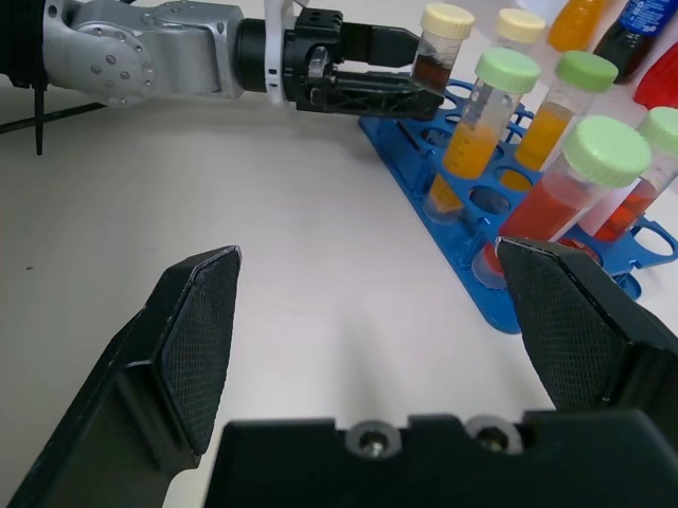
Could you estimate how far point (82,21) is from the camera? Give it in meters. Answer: 0.245 m
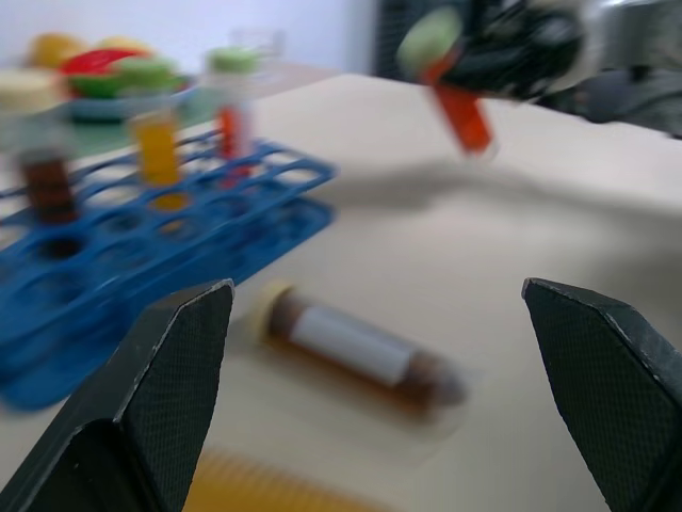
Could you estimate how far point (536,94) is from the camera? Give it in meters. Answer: 0.308 m
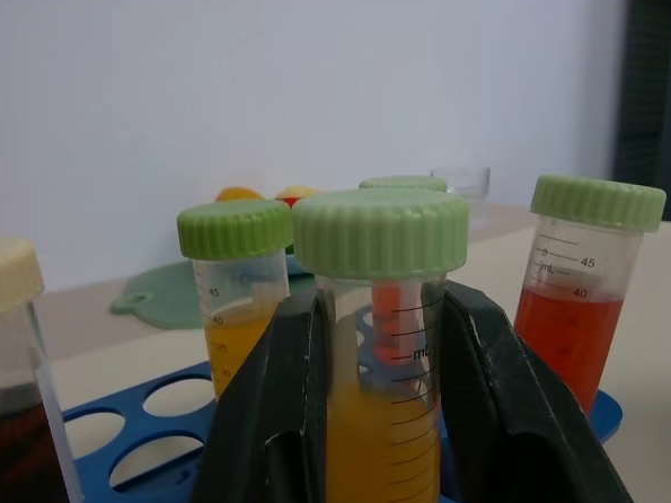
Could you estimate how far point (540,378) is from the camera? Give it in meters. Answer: 0.064 m
